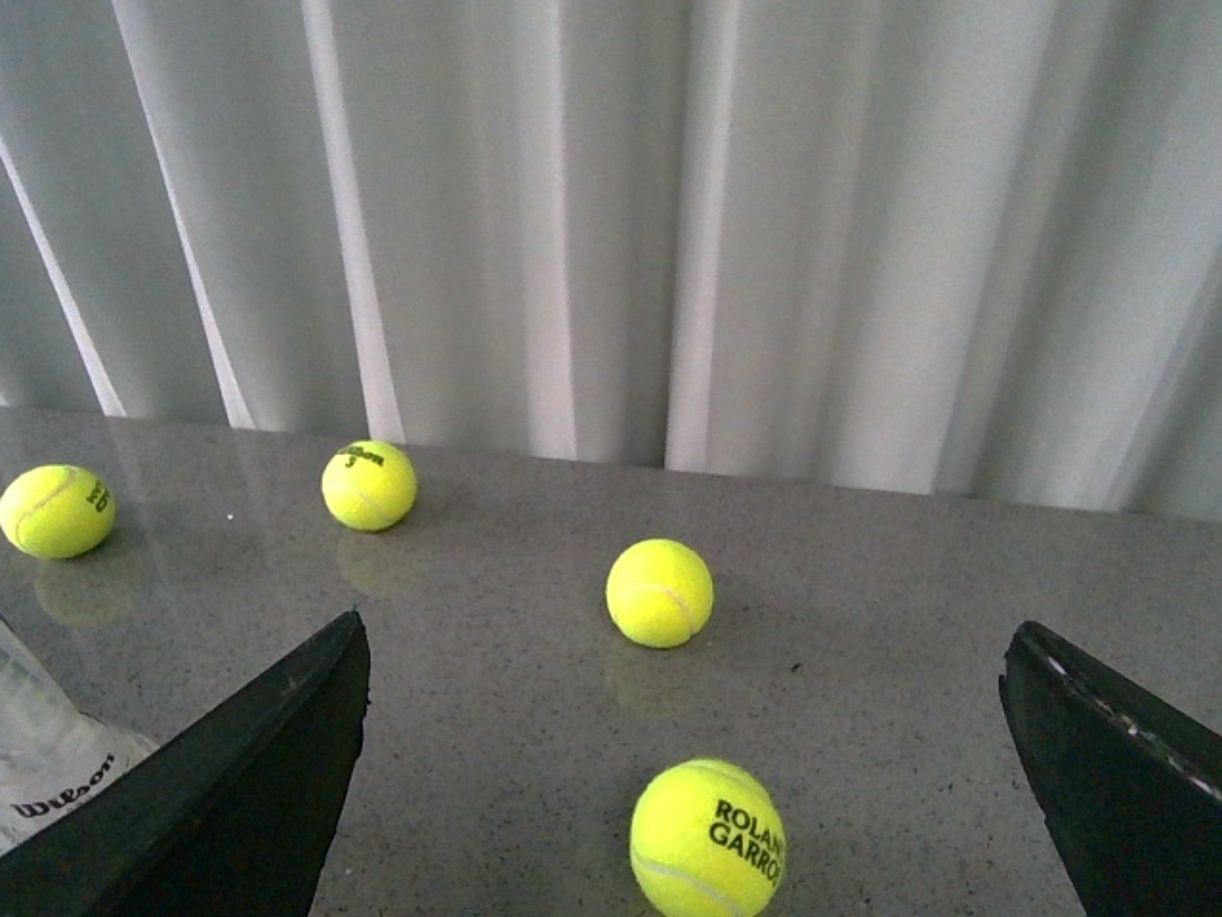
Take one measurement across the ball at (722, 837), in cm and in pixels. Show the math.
Actual size ≈ 6.3 cm
Edges: (631, 837), (783, 837)
Size in pixels = 783 - 631 = 152 px
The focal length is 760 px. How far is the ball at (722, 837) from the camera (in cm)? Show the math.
Depth = focal length × actual size / size in pixels = 760 × 6.3 / 152 = 31.5 cm
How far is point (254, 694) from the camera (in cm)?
8.0
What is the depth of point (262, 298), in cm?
65.9
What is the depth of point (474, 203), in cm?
60.1
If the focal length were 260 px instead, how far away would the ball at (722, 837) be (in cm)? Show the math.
Depth = focal length × actual size / size in pixels = 260 × 6.3 / 152 = 10.8 cm
